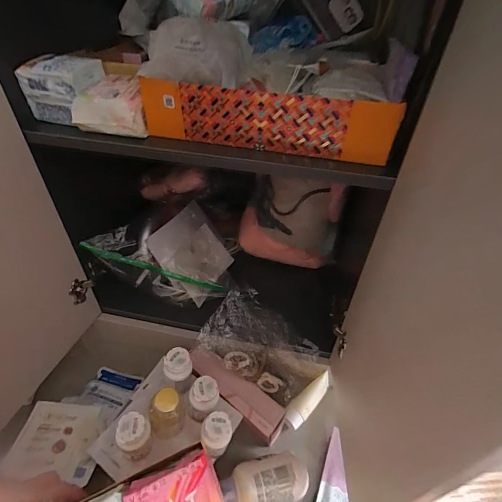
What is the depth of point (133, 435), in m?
0.471
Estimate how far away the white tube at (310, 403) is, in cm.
65.5
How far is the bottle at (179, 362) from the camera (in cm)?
55.7
